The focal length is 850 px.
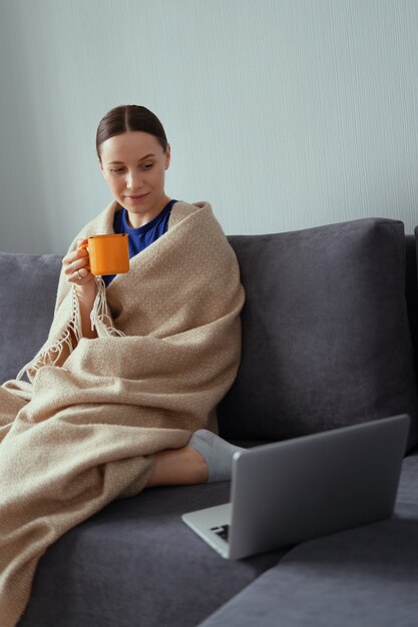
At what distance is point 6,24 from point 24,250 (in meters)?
0.74

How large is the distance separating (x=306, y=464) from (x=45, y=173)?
185cm

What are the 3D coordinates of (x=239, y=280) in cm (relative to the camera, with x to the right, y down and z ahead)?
(7, -7, 192)

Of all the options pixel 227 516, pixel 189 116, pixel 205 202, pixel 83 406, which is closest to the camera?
pixel 227 516

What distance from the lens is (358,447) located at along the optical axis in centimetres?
121

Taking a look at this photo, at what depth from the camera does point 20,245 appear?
2.88 meters

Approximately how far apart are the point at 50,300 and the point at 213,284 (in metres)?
0.52

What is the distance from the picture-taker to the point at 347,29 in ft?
6.76

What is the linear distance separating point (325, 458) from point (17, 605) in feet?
2.02

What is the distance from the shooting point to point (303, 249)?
184cm

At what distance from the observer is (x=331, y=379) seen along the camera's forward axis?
1.76m

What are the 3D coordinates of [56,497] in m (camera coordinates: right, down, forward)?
(-0.26, 0.32, 1.46)

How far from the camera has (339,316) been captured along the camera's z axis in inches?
69.2

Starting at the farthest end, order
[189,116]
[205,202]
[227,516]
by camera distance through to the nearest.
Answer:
[189,116], [205,202], [227,516]

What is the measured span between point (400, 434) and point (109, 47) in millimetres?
1705

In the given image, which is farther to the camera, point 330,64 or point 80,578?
point 330,64

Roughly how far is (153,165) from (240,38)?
1.79 ft

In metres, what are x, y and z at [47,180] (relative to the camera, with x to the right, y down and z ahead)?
(-0.53, -0.43, 2.77)

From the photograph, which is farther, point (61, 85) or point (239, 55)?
point (61, 85)

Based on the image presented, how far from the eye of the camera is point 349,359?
174 centimetres

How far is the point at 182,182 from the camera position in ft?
8.00

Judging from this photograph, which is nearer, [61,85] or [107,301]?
[107,301]

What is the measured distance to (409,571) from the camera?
3.75 ft
